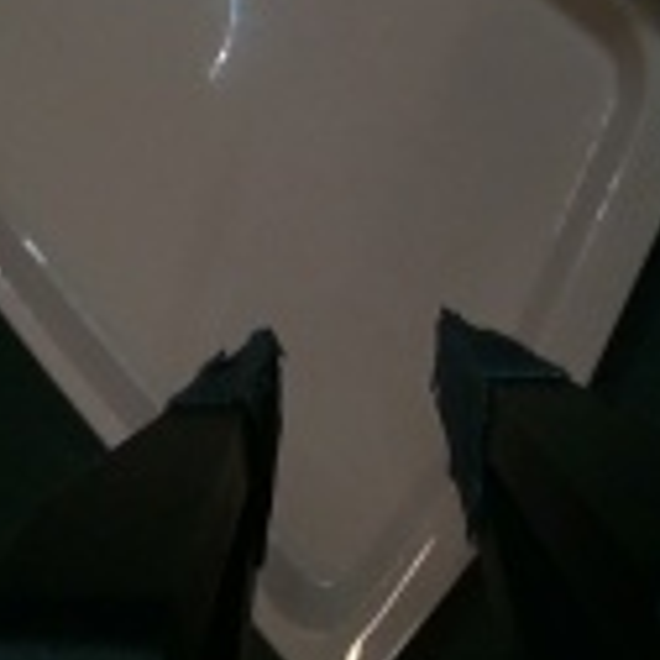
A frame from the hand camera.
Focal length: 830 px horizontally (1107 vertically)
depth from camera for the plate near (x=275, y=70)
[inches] 8.3 in.
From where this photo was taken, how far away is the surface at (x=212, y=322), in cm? 22.0 cm.
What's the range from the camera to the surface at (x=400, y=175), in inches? 7.9 in.
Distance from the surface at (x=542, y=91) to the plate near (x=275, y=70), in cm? 6.8 cm.
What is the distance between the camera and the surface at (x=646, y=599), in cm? 7.6 cm.
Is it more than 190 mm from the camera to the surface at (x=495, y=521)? No.
